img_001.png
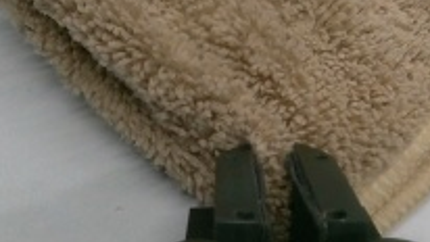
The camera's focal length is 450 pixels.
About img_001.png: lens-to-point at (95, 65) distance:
0.098 metres.
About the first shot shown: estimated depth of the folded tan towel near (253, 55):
0.101 metres.
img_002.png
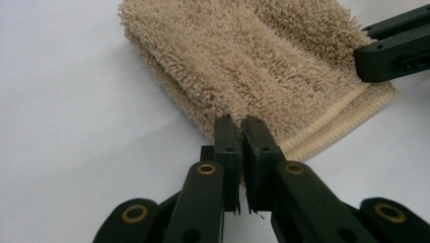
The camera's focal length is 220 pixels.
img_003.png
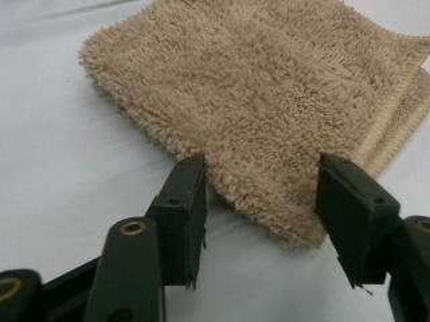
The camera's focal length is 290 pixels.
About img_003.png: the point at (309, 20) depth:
0.143 metres.
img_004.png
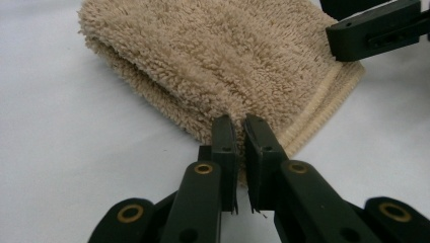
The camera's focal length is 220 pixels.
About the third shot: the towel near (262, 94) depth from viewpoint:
0.113 metres.
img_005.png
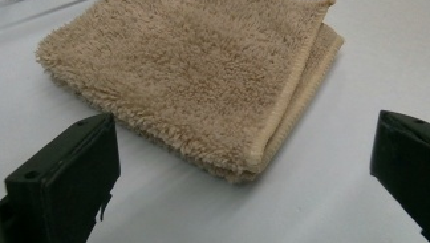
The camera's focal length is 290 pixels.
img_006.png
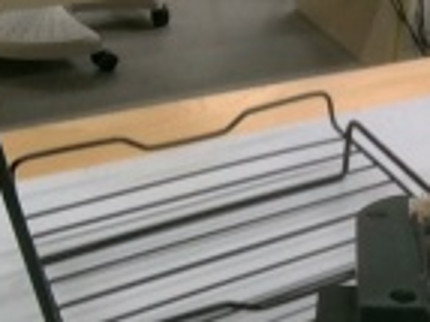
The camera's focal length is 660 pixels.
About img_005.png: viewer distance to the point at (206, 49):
0.154 metres.
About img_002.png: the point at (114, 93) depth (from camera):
0.127 metres.
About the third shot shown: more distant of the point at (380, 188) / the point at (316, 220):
The point at (316, 220).
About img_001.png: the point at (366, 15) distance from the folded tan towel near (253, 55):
0.035 metres.
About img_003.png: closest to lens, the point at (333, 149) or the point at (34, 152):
The point at (333, 149).
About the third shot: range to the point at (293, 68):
0.121 metres.
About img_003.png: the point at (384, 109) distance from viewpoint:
0.113 metres.
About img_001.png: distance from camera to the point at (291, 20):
0.109 metres.
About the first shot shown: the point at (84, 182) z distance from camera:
0.111 metres.
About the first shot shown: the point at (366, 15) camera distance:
0.115 metres.
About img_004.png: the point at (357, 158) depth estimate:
0.124 metres.
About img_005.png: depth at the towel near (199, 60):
0.150 metres.
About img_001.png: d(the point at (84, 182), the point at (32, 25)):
0.038 metres.
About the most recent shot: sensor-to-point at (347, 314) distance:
0.083 metres.
